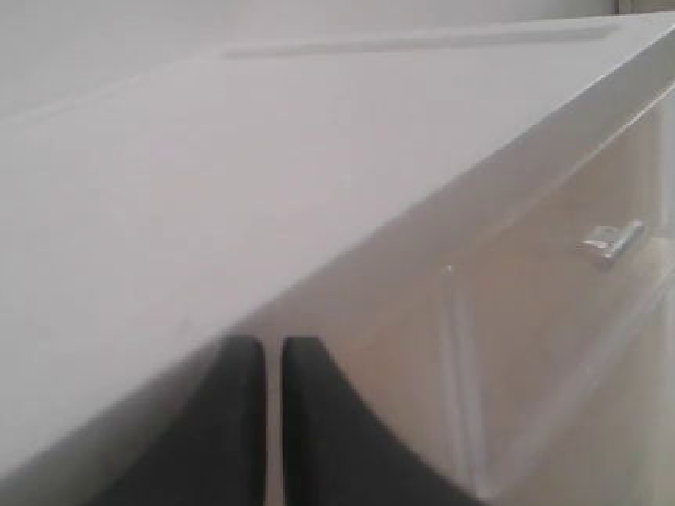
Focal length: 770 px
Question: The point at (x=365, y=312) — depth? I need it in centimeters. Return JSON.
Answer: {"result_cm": 15.3}

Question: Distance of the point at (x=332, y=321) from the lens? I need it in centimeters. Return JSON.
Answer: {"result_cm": 14.5}

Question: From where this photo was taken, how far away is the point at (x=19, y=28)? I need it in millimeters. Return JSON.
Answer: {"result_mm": 319}

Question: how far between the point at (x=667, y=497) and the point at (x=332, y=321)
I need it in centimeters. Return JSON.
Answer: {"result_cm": 32.7}

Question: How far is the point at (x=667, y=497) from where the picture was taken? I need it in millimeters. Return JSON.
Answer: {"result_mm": 407}

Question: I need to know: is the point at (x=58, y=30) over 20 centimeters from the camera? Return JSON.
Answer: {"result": true}

